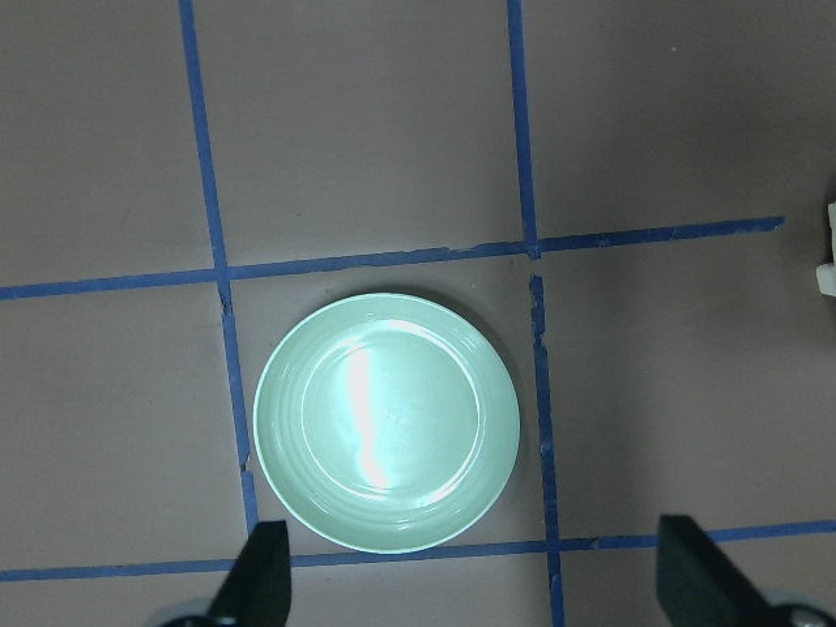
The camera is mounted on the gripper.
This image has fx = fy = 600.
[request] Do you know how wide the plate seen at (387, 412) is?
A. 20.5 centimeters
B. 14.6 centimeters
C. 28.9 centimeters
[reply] A
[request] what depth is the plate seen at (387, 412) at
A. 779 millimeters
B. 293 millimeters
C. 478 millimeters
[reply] C
